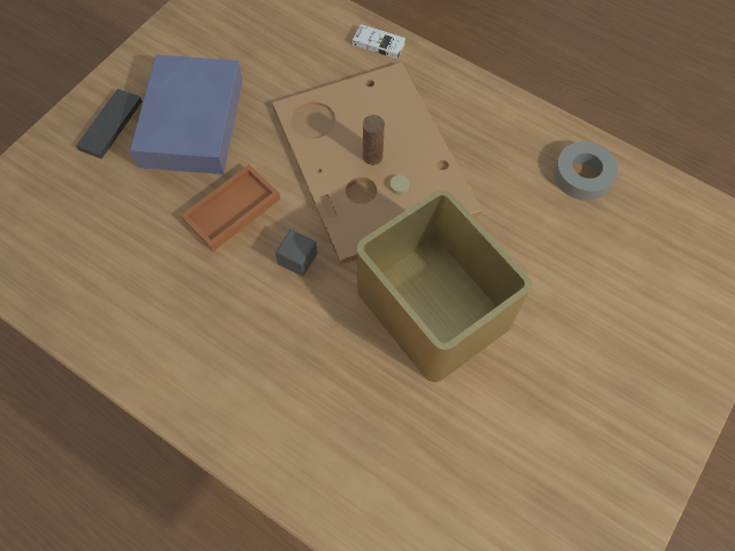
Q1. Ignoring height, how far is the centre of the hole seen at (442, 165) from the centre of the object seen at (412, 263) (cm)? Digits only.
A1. 15.9

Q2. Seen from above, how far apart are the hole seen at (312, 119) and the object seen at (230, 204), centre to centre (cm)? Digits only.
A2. 13.6

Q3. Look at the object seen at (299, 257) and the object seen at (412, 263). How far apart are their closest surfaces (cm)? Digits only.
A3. 5.3

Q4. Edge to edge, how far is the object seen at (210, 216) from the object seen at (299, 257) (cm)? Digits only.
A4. 4.8

